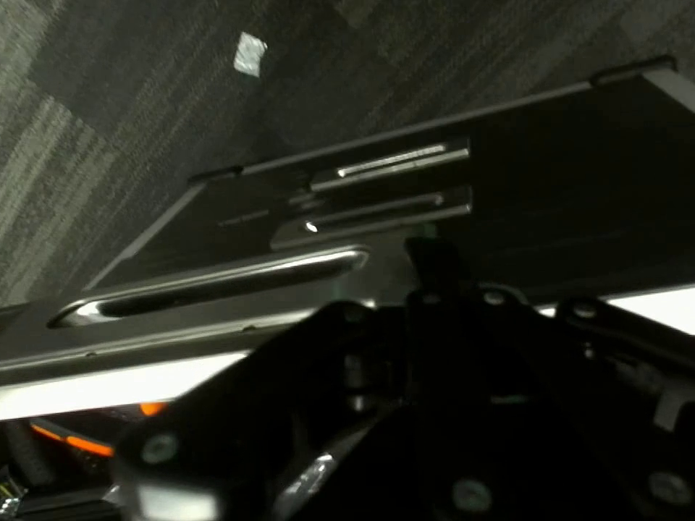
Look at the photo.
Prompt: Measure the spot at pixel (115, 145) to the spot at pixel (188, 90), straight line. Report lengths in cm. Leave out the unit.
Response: 22.5

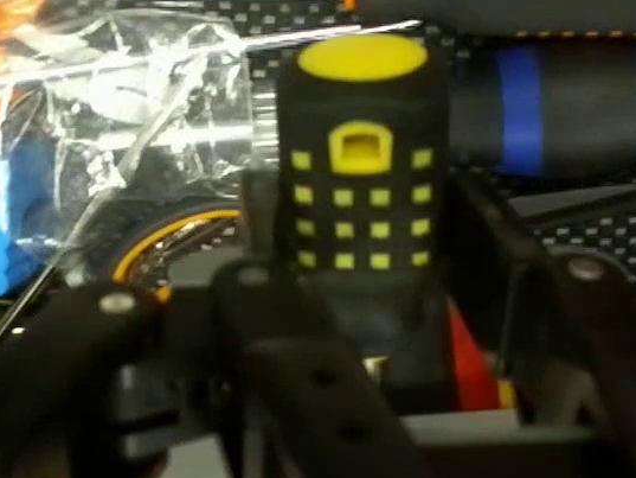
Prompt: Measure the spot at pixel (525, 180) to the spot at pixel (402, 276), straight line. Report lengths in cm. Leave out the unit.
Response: 13.6

